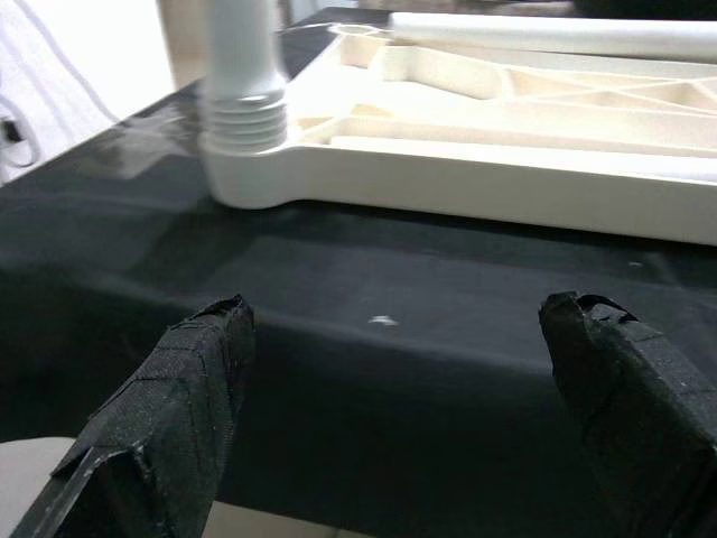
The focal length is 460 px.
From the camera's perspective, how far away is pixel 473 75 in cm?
39.2

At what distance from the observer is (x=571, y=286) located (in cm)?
20.6

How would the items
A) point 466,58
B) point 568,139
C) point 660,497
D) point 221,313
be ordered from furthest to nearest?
point 466,58 → point 568,139 → point 221,313 → point 660,497

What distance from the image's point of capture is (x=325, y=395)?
18.4cm

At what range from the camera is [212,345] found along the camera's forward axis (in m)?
0.080

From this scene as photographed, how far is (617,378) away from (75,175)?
1.045 feet

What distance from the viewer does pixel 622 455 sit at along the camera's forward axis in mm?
75

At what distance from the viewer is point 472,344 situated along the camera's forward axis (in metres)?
0.184

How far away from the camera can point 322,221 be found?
25.4 cm

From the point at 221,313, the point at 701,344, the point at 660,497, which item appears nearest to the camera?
the point at 660,497

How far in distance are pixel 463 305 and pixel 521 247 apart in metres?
0.056

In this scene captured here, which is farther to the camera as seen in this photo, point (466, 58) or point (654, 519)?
point (466, 58)

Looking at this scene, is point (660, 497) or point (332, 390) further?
point (332, 390)

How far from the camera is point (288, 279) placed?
0.712 ft

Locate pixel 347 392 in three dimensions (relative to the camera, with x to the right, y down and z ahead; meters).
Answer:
(-0.002, 0.053, 0.182)

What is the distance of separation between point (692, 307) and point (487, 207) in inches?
4.04

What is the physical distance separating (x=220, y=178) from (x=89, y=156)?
0.428 feet

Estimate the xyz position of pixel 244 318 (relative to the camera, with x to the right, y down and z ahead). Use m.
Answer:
(-0.024, 0.013, 0.099)

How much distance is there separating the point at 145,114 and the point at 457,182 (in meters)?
0.284

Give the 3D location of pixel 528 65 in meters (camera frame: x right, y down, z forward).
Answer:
(0.161, -0.178, 0.408)

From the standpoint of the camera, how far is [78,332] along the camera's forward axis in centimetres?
21.3

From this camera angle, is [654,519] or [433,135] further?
[433,135]

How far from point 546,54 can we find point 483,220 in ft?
0.803
